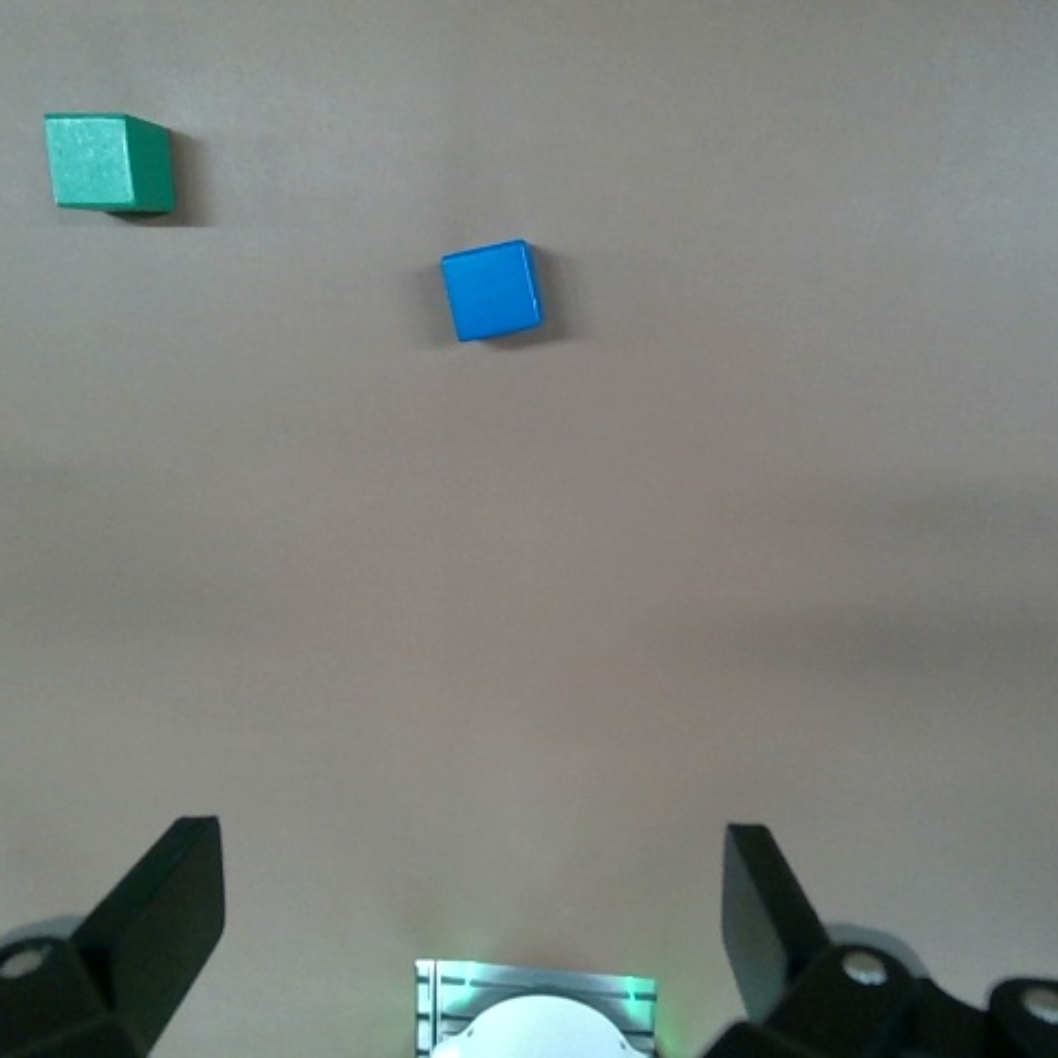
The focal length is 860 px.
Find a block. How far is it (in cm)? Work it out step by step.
Position in the image: (109, 159)
Edge pixels: (110, 113), (110, 210)
Size in the image = 210 - 113 = 97 px
True size: about 5.2 cm
Depth = focal length * true size / size in the image = 860 * 5.2 / 97 = 46.1 cm
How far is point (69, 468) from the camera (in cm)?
58.7
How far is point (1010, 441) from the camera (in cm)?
54.4
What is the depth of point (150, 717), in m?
0.641
